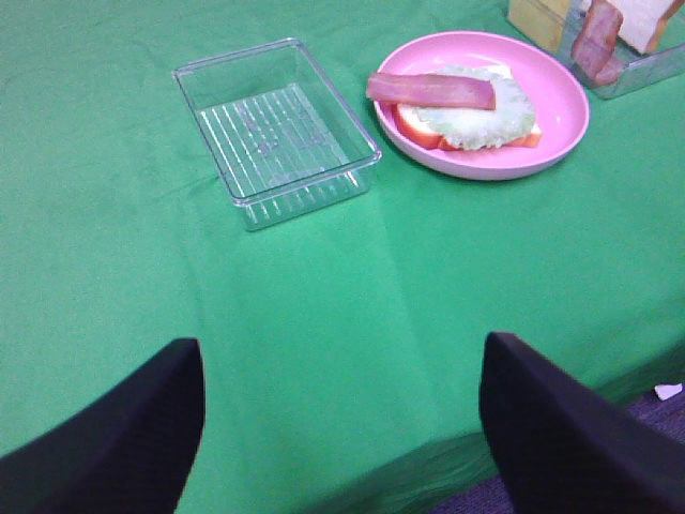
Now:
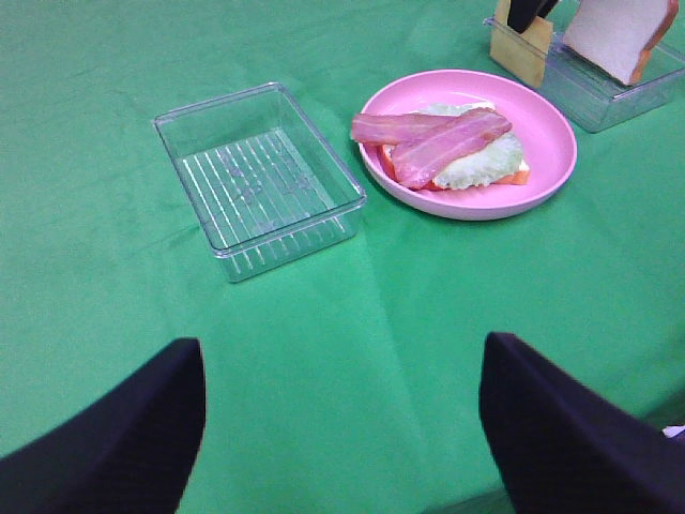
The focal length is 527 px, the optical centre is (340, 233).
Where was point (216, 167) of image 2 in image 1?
[234, 120]
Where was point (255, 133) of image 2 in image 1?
[272, 88]
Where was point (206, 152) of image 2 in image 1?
[223, 105]
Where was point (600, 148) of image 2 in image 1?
[613, 114]
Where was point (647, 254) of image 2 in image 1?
[651, 218]
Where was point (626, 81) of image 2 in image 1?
[642, 50]
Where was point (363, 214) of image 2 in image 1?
[376, 171]
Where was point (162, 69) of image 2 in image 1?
[180, 21]
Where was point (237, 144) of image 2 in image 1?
[254, 98]
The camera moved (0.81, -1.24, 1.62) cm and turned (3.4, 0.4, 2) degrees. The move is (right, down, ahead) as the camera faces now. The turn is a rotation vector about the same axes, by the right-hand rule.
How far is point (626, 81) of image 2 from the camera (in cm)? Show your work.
In image 1: (642, 50)
Lens distortion: small
Corrected for the turn = (642, 50) rotated by (-3.4, -0.4, -2) degrees = (626, 75)
Parallax in y = 75 - 81 = -6 px, too small to triangulate
Depth by eye: about 60.9 cm
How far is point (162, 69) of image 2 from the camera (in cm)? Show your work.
In image 1: (180, 21)
Lens distortion: small
Corrected for the turn = (180, 21) rotated by (-3.4, -0.4, -2) degrees = (173, 62)
Parallax in x = 173 - 162 = 11 px
Pixels from centre = 173 - 340 = -167 px
Depth = (focal length * move right - pixels from centre * move ahead) / parallax = (527 * 0.81 - (-167) * 1.62) / 11 = (426.87 - (-270.54)) / 11 = 697.41 / 11 = 63.4 cm
